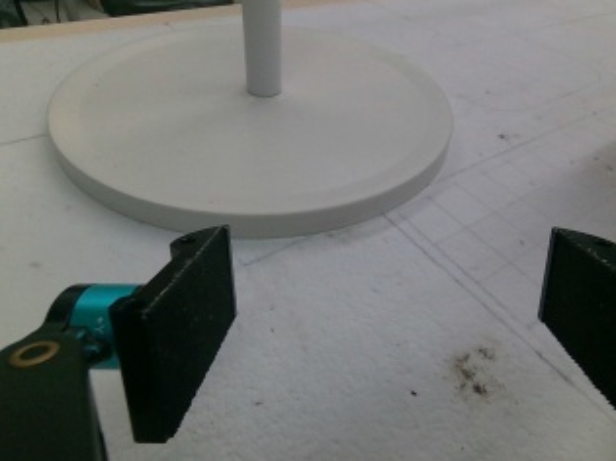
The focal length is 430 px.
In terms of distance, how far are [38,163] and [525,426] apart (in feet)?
0.710

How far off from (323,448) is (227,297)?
0.049 m

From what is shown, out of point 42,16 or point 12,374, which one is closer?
point 12,374

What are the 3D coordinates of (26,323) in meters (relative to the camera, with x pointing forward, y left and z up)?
(0.137, 0.085, -0.028)

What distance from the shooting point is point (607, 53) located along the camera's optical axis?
13.78 inches

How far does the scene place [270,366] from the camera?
0.421 ft

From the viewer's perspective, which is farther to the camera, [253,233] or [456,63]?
[456,63]

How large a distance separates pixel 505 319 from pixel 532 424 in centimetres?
3.7

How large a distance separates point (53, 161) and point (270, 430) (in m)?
0.159

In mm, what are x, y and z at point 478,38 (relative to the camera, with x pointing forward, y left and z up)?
(356, -148, 168)

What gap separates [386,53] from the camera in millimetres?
284

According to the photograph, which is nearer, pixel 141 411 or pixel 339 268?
pixel 141 411

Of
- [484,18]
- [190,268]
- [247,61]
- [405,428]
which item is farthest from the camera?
[484,18]

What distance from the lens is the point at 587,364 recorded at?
0.079 m

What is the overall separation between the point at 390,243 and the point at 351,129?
0.070 m

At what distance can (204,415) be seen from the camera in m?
0.117

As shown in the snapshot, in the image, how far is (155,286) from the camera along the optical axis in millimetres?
74

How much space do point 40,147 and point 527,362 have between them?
0.224 metres

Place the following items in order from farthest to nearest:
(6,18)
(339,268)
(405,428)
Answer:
(6,18), (339,268), (405,428)

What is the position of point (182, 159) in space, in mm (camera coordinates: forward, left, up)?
(186, 53, 30)

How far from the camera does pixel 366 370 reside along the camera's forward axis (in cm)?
12.8

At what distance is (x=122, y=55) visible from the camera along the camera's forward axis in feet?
0.851

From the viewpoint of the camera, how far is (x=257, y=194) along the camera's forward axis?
0.560 ft
